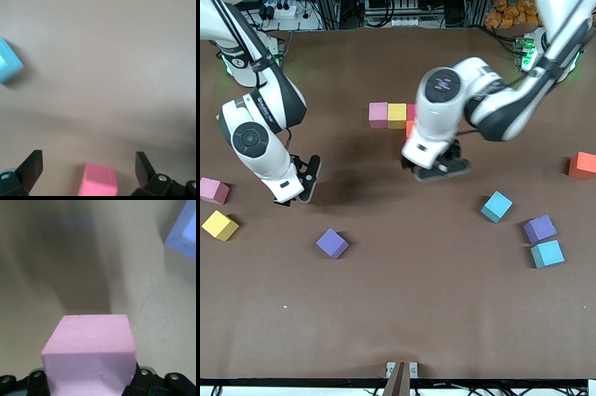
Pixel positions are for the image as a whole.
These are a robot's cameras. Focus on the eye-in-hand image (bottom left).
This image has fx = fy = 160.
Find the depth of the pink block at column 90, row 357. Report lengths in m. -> About 0.105 m from the camera.
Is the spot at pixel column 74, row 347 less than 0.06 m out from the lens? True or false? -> false
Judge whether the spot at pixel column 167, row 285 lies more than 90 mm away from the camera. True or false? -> true
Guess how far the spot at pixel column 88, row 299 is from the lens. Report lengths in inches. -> Its depth is about 9.4 in.
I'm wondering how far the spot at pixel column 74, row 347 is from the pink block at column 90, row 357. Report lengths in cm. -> I get 1.4 cm.
